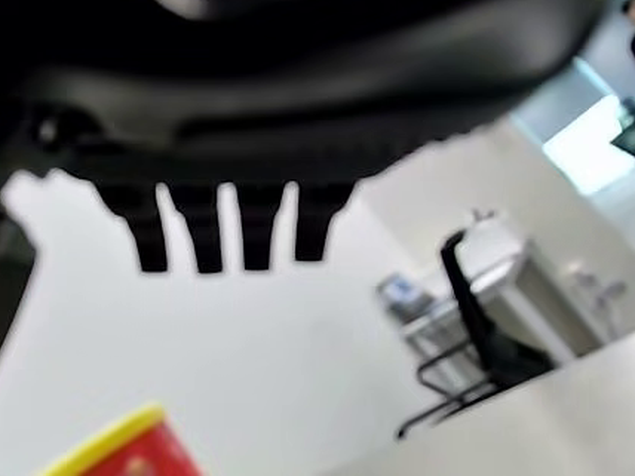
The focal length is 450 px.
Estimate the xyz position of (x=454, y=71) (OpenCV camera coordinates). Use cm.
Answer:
(1.5, -1.9, 5.6)

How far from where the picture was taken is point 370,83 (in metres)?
0.05

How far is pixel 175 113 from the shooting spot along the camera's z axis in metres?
0.05

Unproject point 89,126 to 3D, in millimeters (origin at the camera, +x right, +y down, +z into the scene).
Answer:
(-28, -14, 53)

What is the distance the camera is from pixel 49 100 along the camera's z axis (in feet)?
0.16

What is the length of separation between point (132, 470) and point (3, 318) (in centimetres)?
11.0

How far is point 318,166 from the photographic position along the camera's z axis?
0.231 ft

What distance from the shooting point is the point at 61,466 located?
0.14 metres

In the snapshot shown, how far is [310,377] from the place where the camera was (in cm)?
124.3

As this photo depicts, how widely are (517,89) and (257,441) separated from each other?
1090mm

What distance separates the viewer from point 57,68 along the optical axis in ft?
0.15

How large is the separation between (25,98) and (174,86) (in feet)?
0.05

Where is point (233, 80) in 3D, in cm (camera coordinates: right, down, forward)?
(-0.9, -1.7, 5.0)

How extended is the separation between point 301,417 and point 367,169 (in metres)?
1.18

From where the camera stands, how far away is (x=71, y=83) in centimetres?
4.7

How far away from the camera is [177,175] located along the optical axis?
0.217 ft
